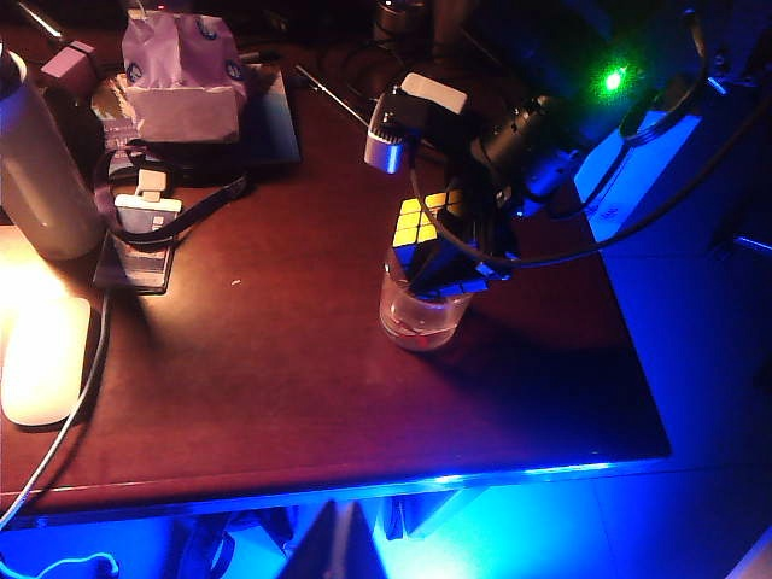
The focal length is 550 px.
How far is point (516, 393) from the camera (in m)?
0.493
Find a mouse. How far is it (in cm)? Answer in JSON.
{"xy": [41, 376], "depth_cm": 43.9}
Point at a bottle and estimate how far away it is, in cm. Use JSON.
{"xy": [46, 199], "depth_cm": 44.4}
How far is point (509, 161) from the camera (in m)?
0.347
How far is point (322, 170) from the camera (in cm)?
60.3
